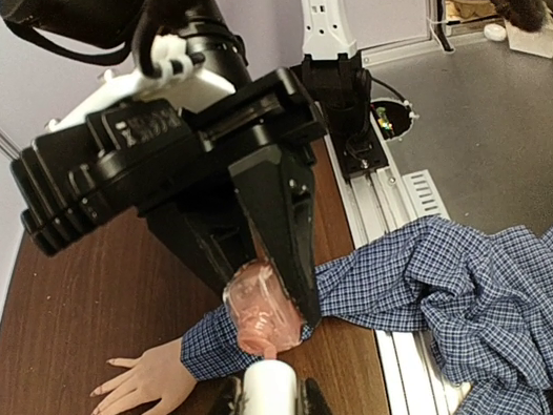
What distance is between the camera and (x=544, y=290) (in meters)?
0.301

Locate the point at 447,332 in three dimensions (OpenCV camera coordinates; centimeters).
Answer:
(15.8, 11.4, 28.7)

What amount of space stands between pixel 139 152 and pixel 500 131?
0.547 m

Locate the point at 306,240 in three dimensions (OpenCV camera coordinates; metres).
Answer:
(0.014, 0.015, 0.163)

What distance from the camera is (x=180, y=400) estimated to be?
36.7 centimetres

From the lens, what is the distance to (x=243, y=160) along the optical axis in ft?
0.431

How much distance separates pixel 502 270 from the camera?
306 mm

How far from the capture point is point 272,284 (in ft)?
0.452

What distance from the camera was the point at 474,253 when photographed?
0.317m

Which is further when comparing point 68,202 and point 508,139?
point 508,139

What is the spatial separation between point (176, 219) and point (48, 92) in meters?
0.709

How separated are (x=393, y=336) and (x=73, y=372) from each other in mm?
465

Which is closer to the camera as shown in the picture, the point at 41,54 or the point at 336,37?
the point at 336,37

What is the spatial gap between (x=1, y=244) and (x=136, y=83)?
83.1 cm

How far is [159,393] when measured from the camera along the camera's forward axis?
37.0cm

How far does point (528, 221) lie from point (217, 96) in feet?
1.398

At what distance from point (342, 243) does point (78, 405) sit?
45.0 cm

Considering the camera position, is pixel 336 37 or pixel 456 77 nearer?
pixel 336 37

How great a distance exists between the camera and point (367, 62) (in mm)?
639

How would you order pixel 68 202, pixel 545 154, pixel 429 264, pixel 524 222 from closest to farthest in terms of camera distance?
pixel 68 202 < pixel 429 264 < pixel 524 222 < pixel 545 154

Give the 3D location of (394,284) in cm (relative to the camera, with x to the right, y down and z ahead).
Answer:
(12.6, 8.1, 35.7)

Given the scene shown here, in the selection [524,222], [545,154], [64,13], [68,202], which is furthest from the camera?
[545,154]

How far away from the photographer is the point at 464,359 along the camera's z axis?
0.273 metres
